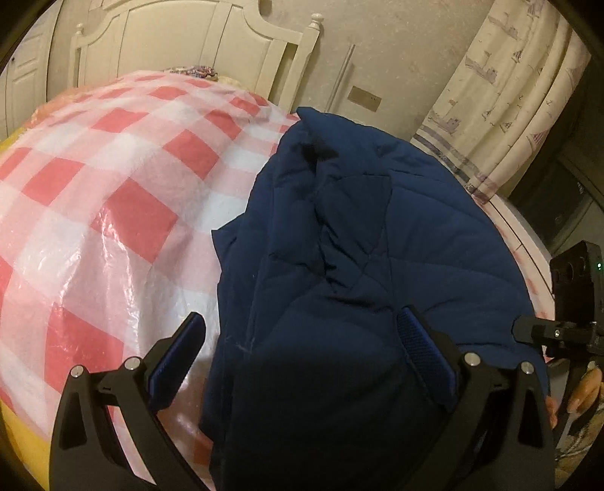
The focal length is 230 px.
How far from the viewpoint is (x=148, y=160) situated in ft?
0.51

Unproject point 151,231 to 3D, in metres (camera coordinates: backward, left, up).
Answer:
(-0.135, 0.102, 0.011)

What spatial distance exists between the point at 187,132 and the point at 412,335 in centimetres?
26.2

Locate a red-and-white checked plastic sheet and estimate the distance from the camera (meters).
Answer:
[125,177], 0.132 meters

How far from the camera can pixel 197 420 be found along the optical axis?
8.7 cm

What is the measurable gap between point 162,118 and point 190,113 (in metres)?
0.04

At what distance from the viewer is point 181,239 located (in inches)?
5.95

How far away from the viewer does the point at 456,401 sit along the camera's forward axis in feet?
0.16

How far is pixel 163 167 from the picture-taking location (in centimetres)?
16.4

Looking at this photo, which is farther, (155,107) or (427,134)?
(427,134)

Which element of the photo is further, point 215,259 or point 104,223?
point 215,259

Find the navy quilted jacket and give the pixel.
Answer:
(362, 241)

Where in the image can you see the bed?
(94, 211)

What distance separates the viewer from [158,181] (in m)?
0.15

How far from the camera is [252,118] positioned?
0.34 meters

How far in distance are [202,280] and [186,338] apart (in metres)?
0.06

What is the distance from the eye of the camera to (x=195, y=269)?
0.15 m

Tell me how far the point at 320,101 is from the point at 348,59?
269 mm

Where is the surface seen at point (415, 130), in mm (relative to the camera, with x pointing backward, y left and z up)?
(-1075, -637, 663)

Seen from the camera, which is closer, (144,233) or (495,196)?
(144,233)
